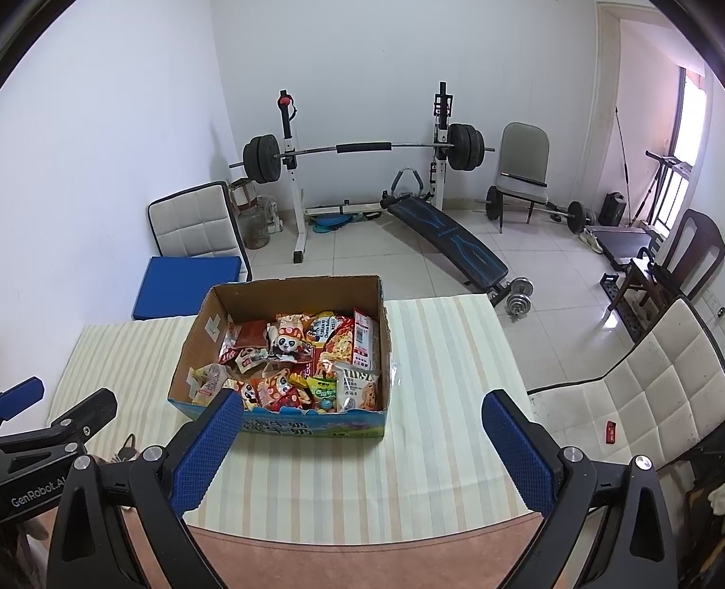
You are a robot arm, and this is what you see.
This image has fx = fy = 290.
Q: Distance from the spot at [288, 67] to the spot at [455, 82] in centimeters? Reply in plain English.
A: The spot at [455, 82] and the spot at [288, 67] are 92.0cm apart.
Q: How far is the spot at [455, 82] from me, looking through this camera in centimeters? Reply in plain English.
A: The depth of the spot at [455, 82] is 127.8cm.
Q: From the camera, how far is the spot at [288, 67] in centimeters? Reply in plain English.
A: Relative to the camera, the spot at [288, 67] sits at a depth of 119.5cm.
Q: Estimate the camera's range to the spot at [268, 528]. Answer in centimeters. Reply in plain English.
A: The estimated depth of the spot at [268, 528] from the camera is 30.5cm.
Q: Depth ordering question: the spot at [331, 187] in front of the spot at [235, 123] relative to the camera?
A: nope
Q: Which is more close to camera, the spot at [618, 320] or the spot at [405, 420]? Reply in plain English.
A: In the depth comparison of the spot at [618, 320] and the spot at [405, 420], the closer one is the spot at [405, 420].
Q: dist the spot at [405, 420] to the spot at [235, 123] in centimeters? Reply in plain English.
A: A string stretched from the spot at [405, 420] to the spot at [235, 123] would measure 174.0cm.
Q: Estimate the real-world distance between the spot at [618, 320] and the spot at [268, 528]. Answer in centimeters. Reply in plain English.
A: The distance from the spot at [618, 320] to the spot at [268, 528] is 174.7cm.
